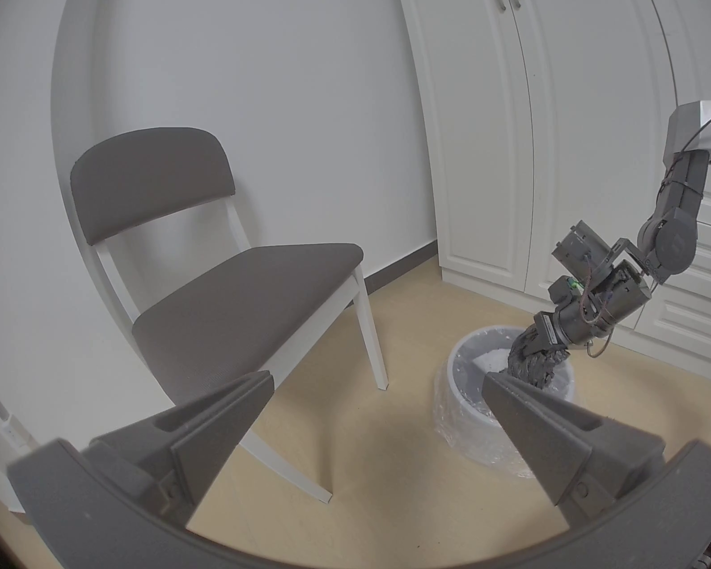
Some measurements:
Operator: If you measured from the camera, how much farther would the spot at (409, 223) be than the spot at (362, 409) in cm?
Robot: 50.6
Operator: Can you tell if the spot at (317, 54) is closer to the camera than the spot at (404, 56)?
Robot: Yes
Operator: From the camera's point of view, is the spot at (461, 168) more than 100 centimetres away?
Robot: No
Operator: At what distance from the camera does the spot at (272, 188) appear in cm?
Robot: 71.8
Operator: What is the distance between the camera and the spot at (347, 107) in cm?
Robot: 74.4
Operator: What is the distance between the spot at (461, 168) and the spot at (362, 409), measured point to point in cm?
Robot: 83.6
